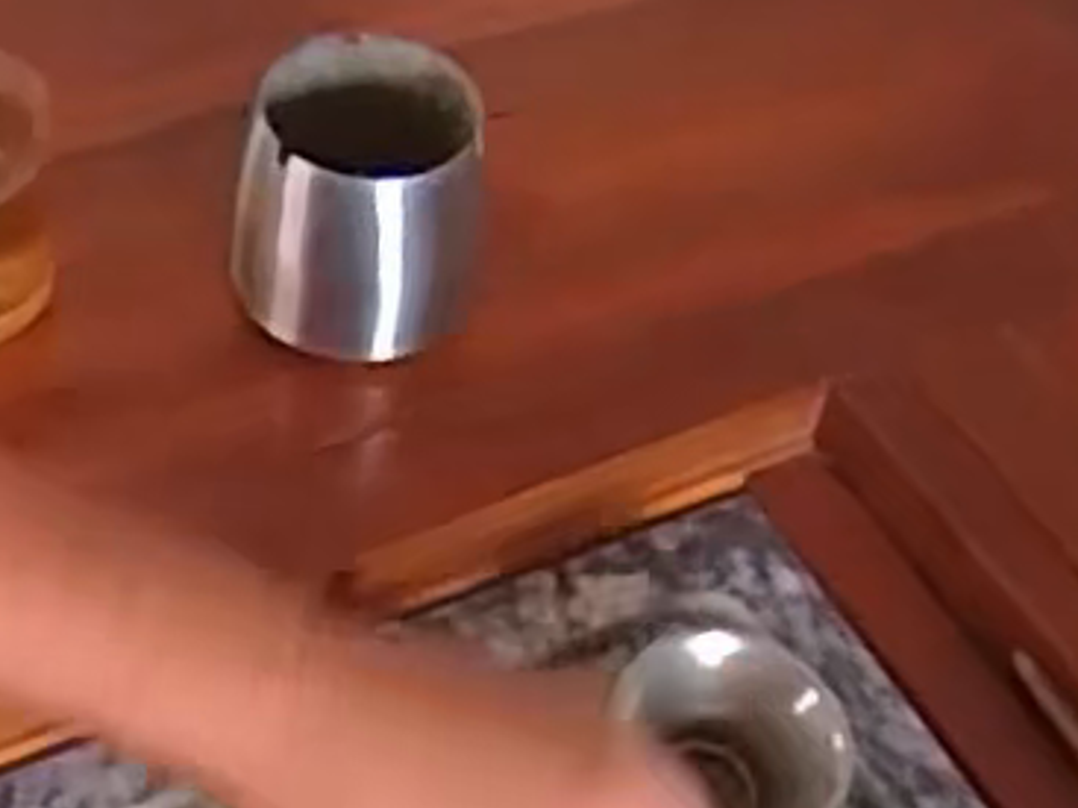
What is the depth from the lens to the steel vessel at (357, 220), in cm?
64.0
